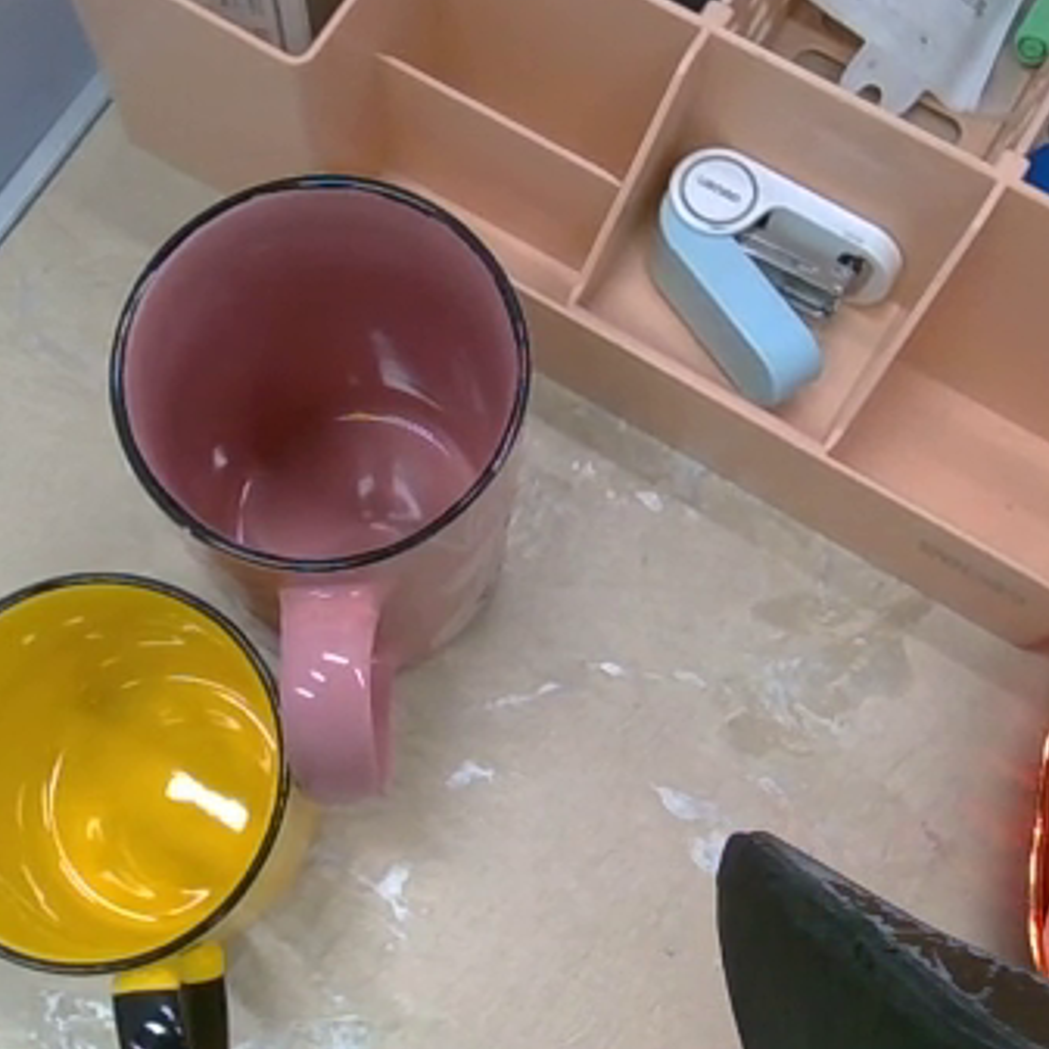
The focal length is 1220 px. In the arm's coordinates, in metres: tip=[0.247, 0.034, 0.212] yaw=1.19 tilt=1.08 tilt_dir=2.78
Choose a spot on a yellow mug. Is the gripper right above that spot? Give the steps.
Yellow mug: pixel (88, 733)
Where the gripper would land: (397, 919)
Gap right in the image ≈ -0.086 m
Gap up in the image ≈ 0.051 m
Image right, in the arm's axes = (cos(yaw), sin(yaw)) = (cos(1.19), sin(1.19)) = (0.372, 0.928)
Image up, in the arm's axes = (-sin(yaw), cos(yaw)) = (-0.928, 0.372)
Move = gap right × image right + gap up × image up = -0.086 × (0.372, 0.928) + 0.051 × (-0.928, 0.372) = (-0.079, -0.061) m
New position = tip + move = (0.247, 0.034) + (-0.079, -0.061) = (0.168, -0.027) m
Distance to move = √((-0.079)² + (-0.061)²) = 0.100 m
Lined up (within 0.02 m)? 0.100 ≥ 0.02, so no
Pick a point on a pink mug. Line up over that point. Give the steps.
Pink mug: pixel (322, 368)
Where the gripper would land: (397, 919)
Gap right in the image ≈ -0.017 m
Gap up in the image ≈ 0.141 m
Image right, in the arm's axes = (cos(yaw), sin(yaw)) = (cos(1.19), sin(1.19)) = (0.372, 0.928)
Image up, in the arm's axes = (-sin(yaw), cos(yaw)) = (-0.928, 0.372)
Move = gap right × image right + gap up × image up = -0.017 × (0.372, 0.928) + 0.141 × (-0.928, 0.372) = (-0.137, 0.037) m
New position = tip + move = (0.247, 0.034) + (-0.137, 0.037) = (0.110, 0.071) m
Distance to move = √((-0.137)² + 0.037²) = 0.142 m
Lined up before the move (within 0.02 m)? 0.142 ≥ 0.02, so no
